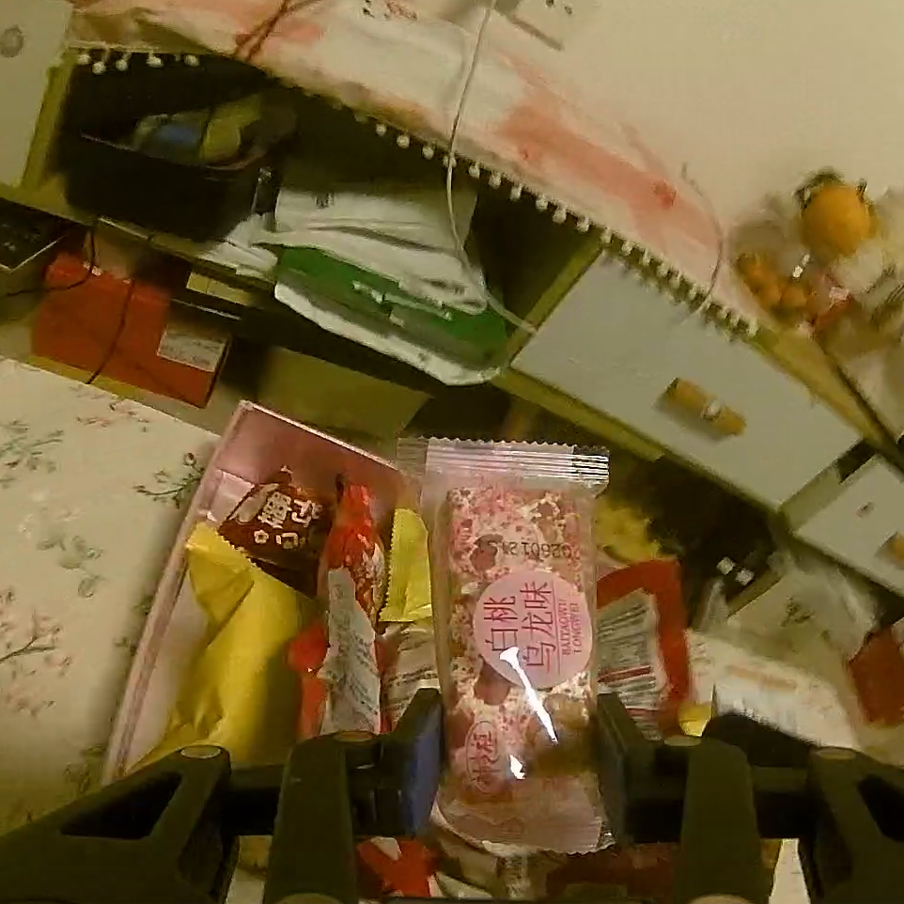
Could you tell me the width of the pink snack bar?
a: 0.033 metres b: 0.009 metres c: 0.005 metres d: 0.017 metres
a
